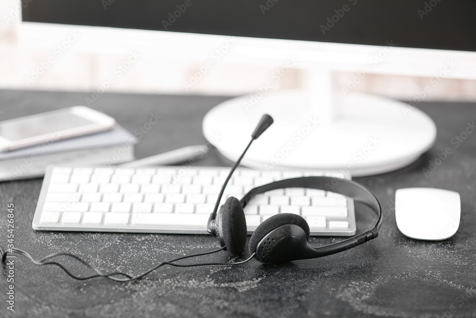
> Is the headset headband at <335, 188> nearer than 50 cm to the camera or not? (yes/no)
no
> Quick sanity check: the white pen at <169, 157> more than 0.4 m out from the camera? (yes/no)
yes
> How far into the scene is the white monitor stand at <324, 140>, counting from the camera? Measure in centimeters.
74.0 cm
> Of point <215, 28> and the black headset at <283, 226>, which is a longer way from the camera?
point <215, 28>
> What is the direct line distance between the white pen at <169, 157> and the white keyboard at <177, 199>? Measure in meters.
0.106 m
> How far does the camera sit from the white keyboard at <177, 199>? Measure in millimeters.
644 mm
